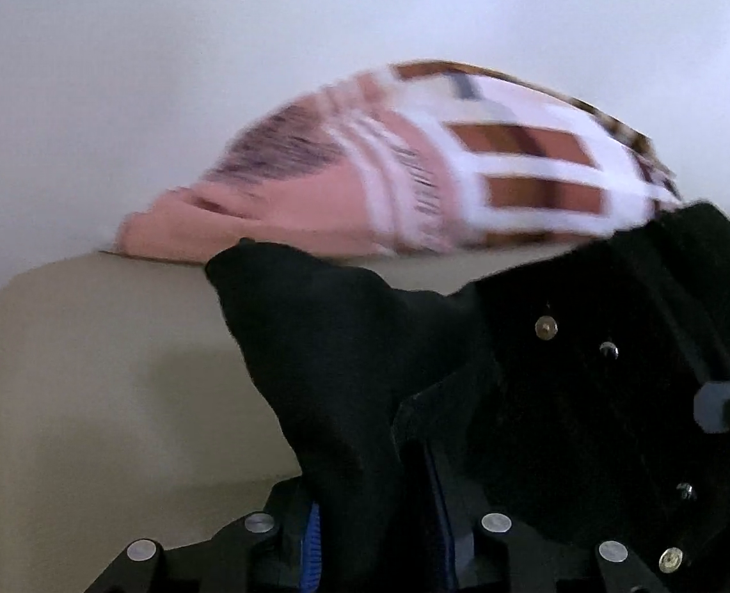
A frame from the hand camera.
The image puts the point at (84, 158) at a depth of four hundred two millimetres.
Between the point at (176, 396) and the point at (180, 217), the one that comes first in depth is the point at (176, 396).
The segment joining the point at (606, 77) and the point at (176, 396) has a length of six hundred eighty-five millimetres.
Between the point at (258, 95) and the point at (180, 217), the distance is one hundred ninety-three millimetres.
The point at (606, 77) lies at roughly four hundred fifty-six millimetres from the camera.
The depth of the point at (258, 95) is four hundred twenty-four millimetres.
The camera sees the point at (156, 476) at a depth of two hundred one millimetres.
